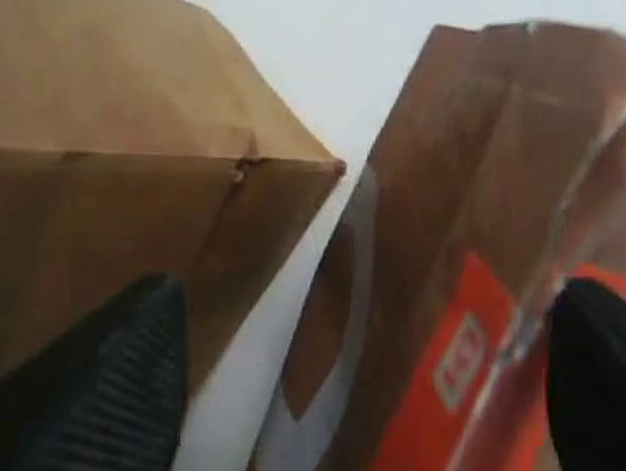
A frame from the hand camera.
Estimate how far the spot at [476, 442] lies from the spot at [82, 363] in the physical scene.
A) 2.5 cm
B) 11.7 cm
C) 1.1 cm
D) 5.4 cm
D
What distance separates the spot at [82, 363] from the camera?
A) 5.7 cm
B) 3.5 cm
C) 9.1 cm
C
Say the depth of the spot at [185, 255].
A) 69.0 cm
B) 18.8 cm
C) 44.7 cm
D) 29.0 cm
B
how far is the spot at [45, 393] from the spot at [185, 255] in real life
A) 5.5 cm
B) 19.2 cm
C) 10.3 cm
C
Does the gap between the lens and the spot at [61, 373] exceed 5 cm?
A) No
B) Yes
B
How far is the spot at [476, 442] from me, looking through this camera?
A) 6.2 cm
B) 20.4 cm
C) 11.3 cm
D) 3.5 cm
C
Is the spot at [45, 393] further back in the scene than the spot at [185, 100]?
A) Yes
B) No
B
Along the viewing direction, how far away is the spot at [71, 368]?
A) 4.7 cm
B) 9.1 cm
B
